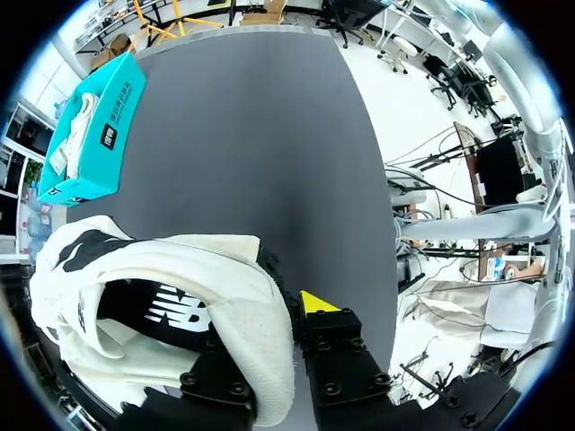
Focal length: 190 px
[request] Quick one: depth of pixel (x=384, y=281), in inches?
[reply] ~15.8in
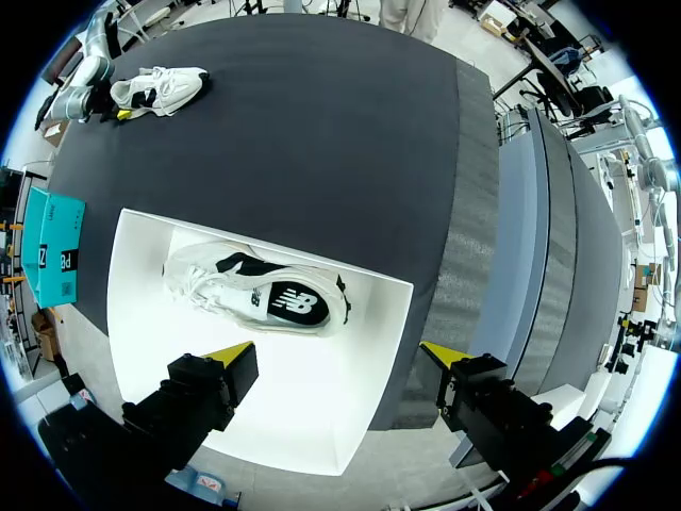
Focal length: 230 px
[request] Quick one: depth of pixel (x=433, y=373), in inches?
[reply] ~3.3in
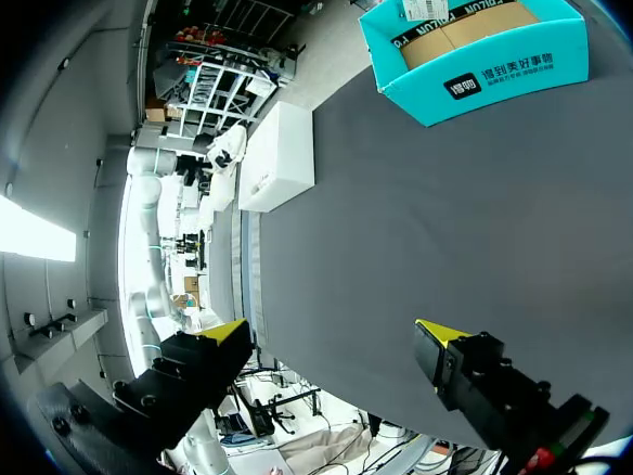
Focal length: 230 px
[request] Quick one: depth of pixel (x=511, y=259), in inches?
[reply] ~10.3in
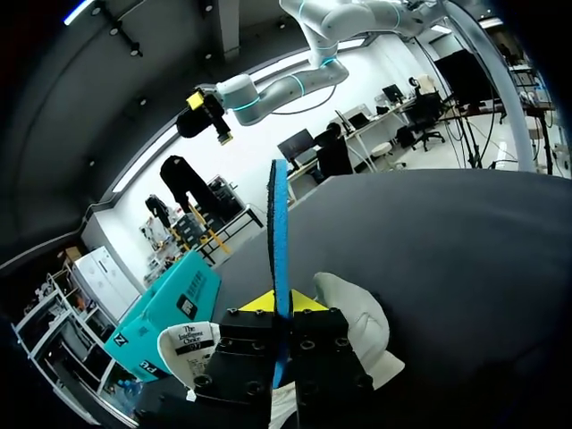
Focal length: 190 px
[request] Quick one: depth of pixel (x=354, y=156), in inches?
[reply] ~133.8in
